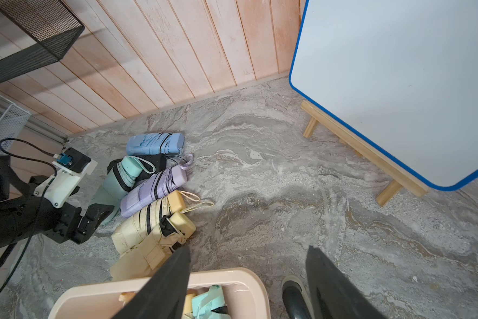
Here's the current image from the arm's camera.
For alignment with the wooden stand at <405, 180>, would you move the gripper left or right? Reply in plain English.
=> Right for the wooden stand at <405, 180>.
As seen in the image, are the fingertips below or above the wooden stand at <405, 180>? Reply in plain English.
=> In the image, the fingertips are below the wooden stand at <405, 180>.
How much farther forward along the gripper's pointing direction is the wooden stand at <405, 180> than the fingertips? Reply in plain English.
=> 148 mm or so.
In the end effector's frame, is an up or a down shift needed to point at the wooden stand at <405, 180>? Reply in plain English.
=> It's down in the gripper's frame.
